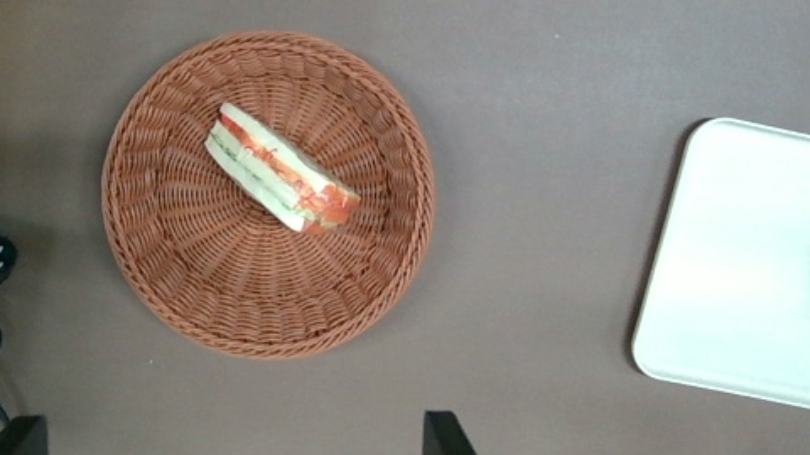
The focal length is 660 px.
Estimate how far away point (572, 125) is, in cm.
62.5
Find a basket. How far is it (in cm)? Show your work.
Position in the image: (255, 289)
Edges: (102, 195), (434, 195)
Span in the image = 434 − 102 = 332 px
Real span ≈ 29.2 cm
Depth = focal length × real span ÷ span in the image = 660 × 29.2 ÷ 332 = 58.0 cm
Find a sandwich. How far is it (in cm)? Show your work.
Position in the image: (279, 171)
Edges: (255, 199), (295, 148)
Span in the image = √((295 − 255)² + (199 − 148)²) = 65 px
Real span ≈ 5.1 cm
Depth = focal length × real span ÷ span in the image = 660 × 5.1 ÷ 65 = 51.8 cm
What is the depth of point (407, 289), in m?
0.642
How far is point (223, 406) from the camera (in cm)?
65.6
